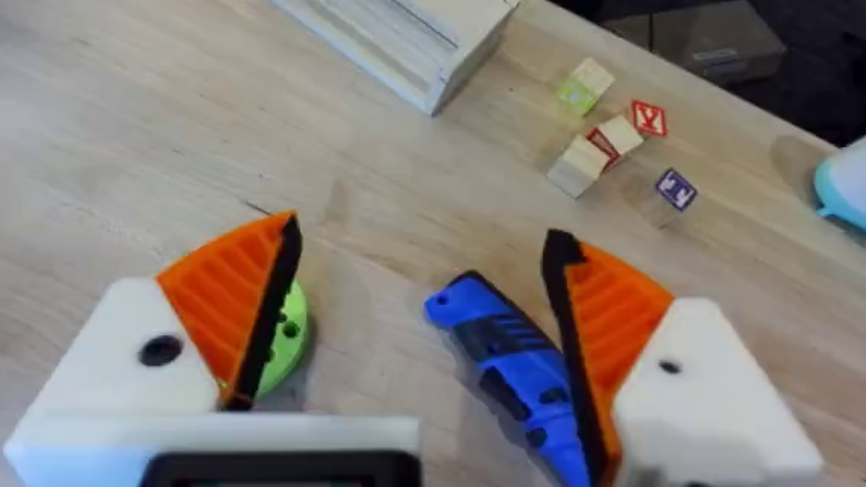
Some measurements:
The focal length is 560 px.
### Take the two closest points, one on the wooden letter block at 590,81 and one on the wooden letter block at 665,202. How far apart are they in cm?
6.7

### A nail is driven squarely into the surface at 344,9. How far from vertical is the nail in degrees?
61

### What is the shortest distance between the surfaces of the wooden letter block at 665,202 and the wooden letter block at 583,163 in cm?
3.8

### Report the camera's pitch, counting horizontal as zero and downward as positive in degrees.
62

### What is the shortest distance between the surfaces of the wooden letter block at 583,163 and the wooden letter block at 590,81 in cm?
5.0

